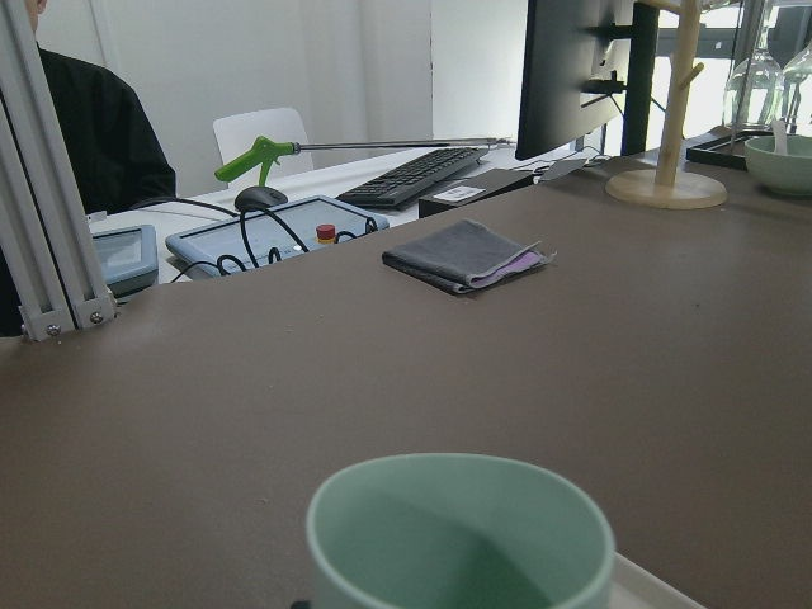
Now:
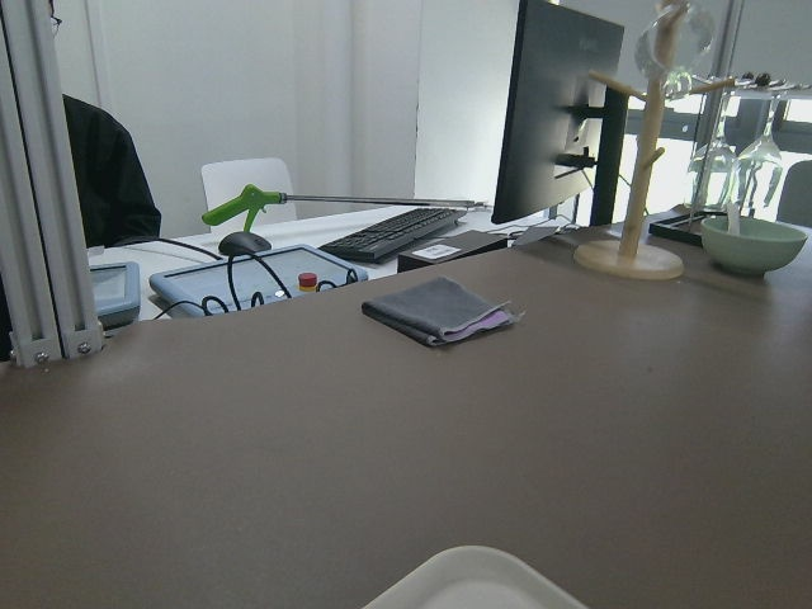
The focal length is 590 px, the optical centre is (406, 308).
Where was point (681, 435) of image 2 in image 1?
[736, 378]
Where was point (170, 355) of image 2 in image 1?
[185, 320]
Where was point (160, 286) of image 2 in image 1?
[177, 247]
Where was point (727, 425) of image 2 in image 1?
[786, 364]
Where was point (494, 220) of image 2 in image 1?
[518, 156]
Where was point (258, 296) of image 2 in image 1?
[274, 252]
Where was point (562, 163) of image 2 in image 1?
[589, 89]
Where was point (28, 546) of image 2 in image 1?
[45, 530]
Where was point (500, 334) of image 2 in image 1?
[531, 277]
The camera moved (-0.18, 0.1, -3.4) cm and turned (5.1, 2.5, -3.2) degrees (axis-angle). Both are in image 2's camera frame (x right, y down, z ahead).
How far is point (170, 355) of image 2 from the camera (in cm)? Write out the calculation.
In image 1: (185, 320)
Lens distortion: small
Without the rotation = (185, 320) rotated by (-5.1, -2.5, 3.2) degrees = (152, 360)
Shift in x = 152 - 170 = -18 px
Pixels from centre = 152 - 406 = -254 px
Depth = (focal length × move right - pixels from centre × move ahead) / shift = (590 × (-0.18) - (-254) × (-3.4)) / (-18) = (-106.2 - 863.6) / (-18) = -969.8 / (-18) = 53.9 cm
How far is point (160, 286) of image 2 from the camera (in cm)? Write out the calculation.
In image 1: (177, 247)
Lens distortion: small
Without the rotation = (177, 247) rotated by (-5.1, -2.5, 3.2) degrees = (151, 286)
Shift in x = 151 - 160 = -9 px, too small to triangulate
Depth ≈ 92.8 cm
